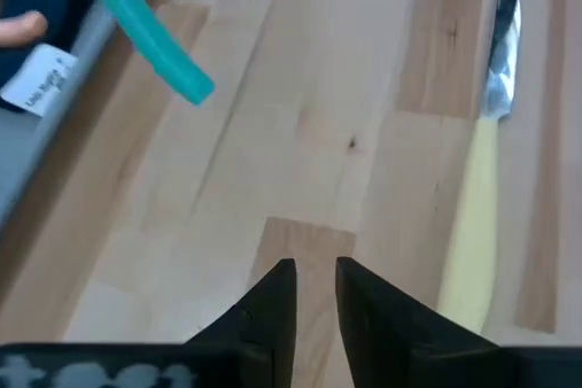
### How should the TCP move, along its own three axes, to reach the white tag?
176 mm to the left / 49 mm up / 159 mm forward.

